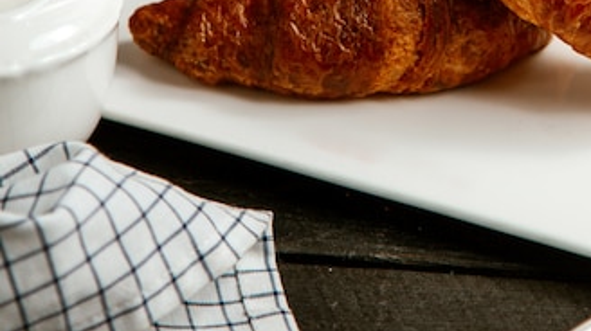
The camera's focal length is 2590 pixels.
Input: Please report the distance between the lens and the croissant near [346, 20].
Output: 0.839 m
